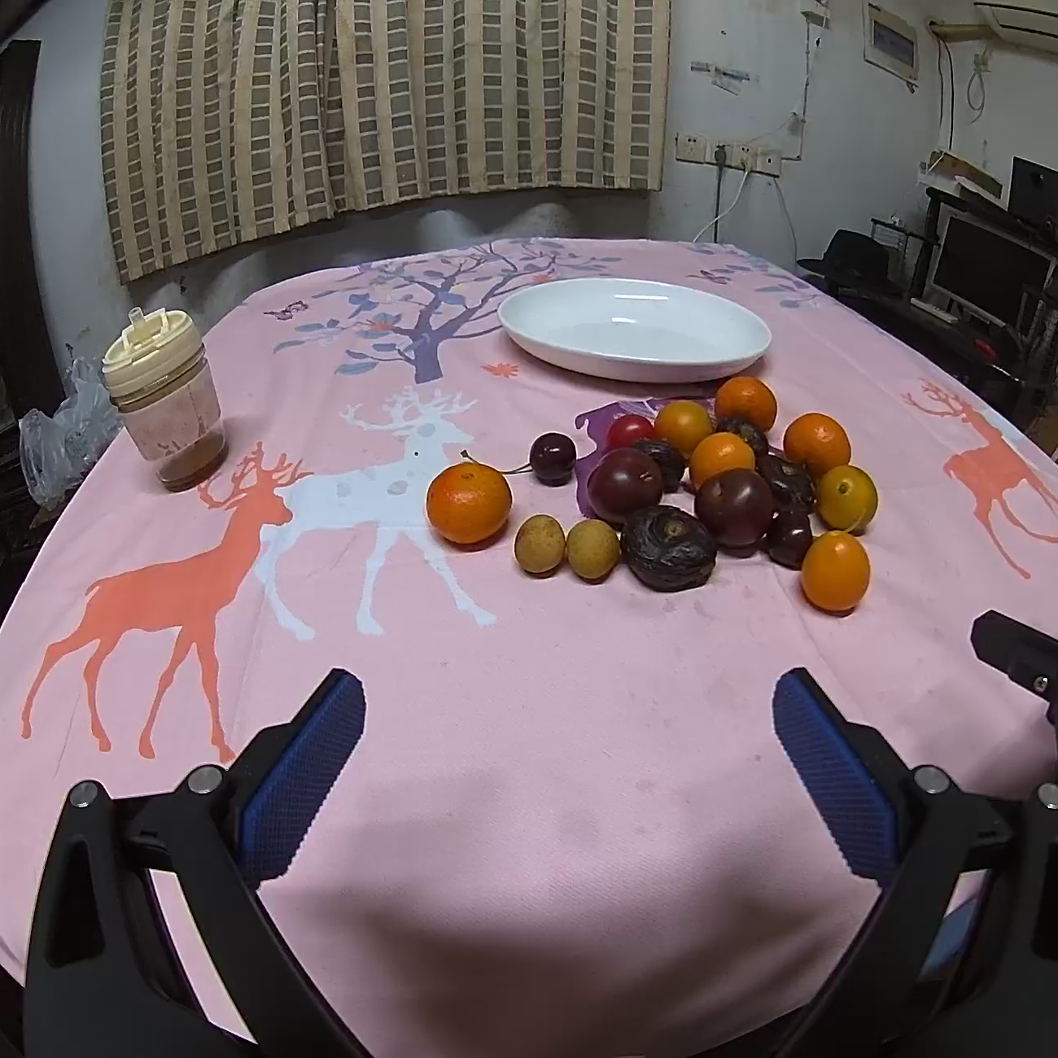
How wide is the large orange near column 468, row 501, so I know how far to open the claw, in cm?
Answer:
That'd be about 4.3 cm.
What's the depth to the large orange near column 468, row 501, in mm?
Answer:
Roughly 239 mm from the viewpoint.
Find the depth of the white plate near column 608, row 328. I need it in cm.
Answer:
The white plate near column 608, row 328 sits about 47.6 cm away.
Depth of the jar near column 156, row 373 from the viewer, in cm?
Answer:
23.4 cm, roughly.
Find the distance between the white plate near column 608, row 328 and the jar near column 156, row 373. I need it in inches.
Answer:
About 16.1 in apart.
